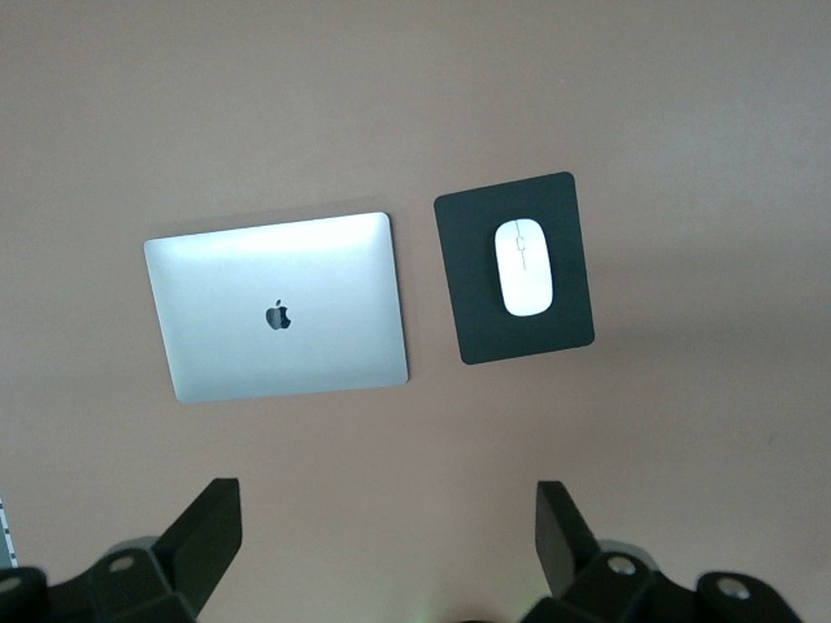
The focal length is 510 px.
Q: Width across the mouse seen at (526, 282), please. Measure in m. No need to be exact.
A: The mouse seen at (526, 282): about 0.06 m.
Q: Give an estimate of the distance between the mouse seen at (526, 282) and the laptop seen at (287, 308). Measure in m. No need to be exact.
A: About 0.29 m, straight-line.
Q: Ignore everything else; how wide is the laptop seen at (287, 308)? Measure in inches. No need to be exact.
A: Probably around 8 in.
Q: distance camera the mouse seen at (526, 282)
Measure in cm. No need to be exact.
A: Somewhere near 58 cm.
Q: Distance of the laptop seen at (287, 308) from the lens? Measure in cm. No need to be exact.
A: Roughly 62 cm from the viewpoint.
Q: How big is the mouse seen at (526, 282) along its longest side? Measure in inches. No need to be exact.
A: That's around 4 in.
